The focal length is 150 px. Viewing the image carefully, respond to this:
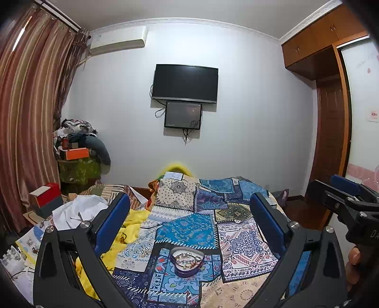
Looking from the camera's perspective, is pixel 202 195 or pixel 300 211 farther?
pixel 300 211

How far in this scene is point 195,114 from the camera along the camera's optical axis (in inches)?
61.54

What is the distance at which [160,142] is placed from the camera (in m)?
1.676

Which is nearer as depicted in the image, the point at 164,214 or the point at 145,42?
the point at 164,214

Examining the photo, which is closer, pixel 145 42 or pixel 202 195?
pixel 202 195

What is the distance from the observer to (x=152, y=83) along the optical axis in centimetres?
156.1

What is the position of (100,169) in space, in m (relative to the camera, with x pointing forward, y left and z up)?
(1.634, 1.173, -0.215)

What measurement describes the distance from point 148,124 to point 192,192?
1.089 meters

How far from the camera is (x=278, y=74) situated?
1577mm

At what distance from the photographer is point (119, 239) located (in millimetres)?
491

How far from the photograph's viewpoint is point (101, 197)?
0.965 meters

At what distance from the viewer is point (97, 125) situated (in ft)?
5.250

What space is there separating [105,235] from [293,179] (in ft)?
8.088

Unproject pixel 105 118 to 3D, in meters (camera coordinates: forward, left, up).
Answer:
(1.594, 1.082, 0.439)

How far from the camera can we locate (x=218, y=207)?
72.6 cm

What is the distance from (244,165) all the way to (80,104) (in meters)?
2.403

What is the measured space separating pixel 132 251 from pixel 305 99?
2.657 metres
